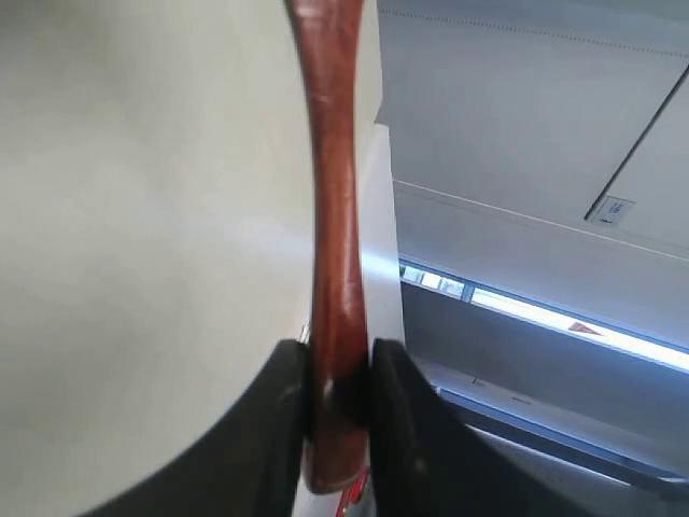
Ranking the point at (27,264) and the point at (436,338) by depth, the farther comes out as the point at (436,338).
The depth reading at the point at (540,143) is 1.184 meters.
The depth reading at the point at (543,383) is 2.864 meters.
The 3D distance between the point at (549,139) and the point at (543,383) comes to 2.070 meters.
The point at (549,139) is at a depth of 1.163 meters.
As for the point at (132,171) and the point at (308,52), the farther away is the point at (132,171).
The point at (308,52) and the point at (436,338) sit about 2.842 meters from each other.
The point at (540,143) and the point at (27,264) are 1.158 meters apart.
